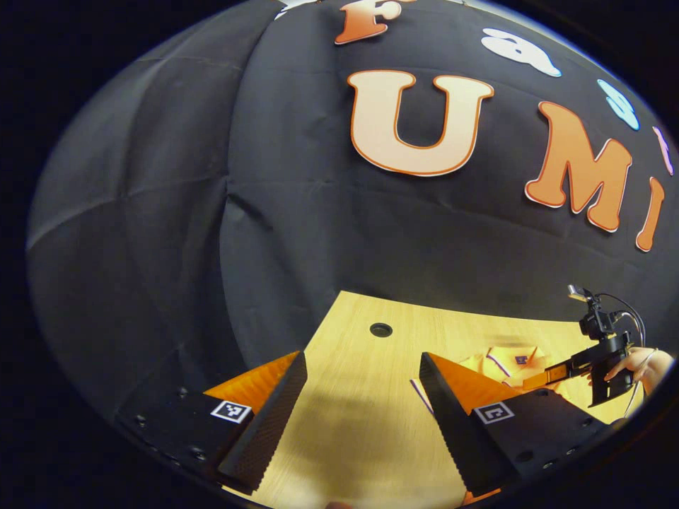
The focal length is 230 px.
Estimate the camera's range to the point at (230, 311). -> 60.5 cm.
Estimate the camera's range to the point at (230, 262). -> 56.6 cm.
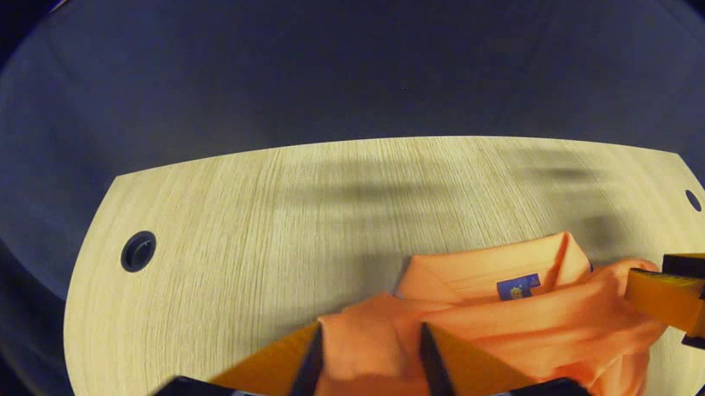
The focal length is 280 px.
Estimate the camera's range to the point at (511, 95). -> 22.9 cm.
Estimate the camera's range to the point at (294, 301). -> 19.9 cm.
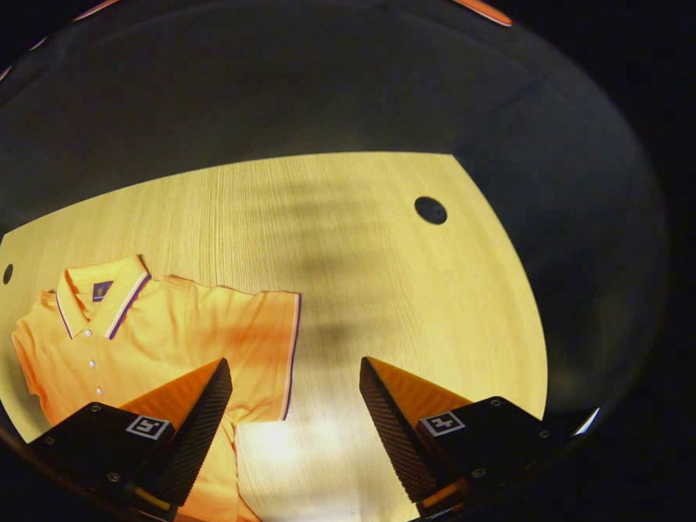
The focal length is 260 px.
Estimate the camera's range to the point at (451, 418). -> 7.4 cm.
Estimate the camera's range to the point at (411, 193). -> 36.3 cm.
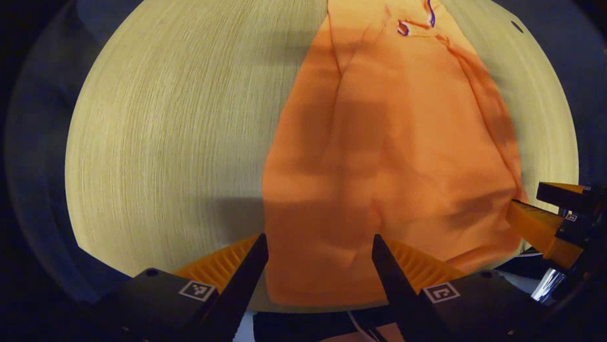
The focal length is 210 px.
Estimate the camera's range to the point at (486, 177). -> 17.0 cm.
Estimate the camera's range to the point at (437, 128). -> 17.5 cm.
